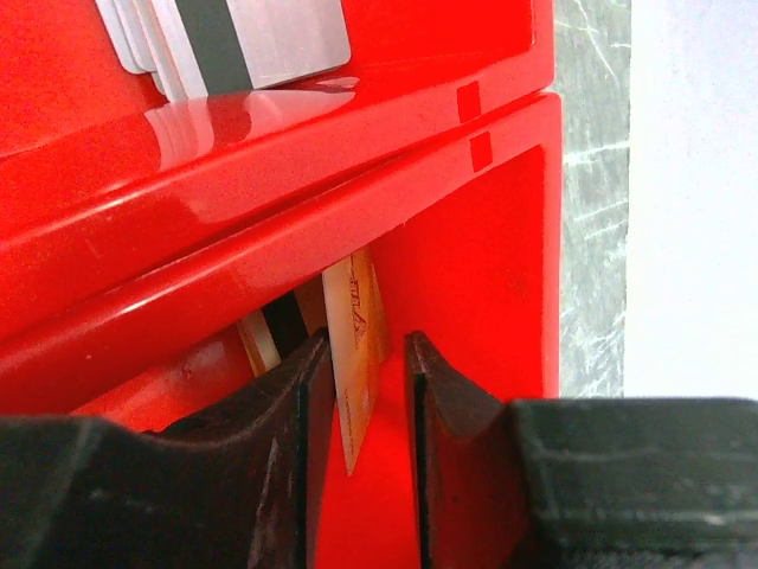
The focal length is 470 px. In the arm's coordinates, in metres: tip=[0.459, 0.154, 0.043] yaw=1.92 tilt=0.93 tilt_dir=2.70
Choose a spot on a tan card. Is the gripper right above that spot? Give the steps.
Tan card: pixel (351, 340)
Where the gripper would land: (360, 326)
Gap right in the picture: about -0.009 m
Gap up in the picture: about -0.001 m
Picture right, in the arm's axes = (cos(yaw), sin(yaw)) = (cos(1.92), sin(1.92)) = (-0.342, 0.940)
Picture up, in the arm's axes = (-sin(yaw), cos(yaw)) = (-0.940, -0.342)
Move = gap right * picture right + gap up * picture up = -0.009 * (-0.342, 0.940) + (-0.001) * (-0.940, -0.342) = (0.004, -0.008) m
New position = tip + move = (0.459, 0.154) + (0.004, -0.008) = (0.463, 0.146) m
Length of the move = sqrt(0.004^2 + (-0.008)^2) = 0.009 m
Lined up (within 0.02 m)? 0.009 < 0.02, so yes
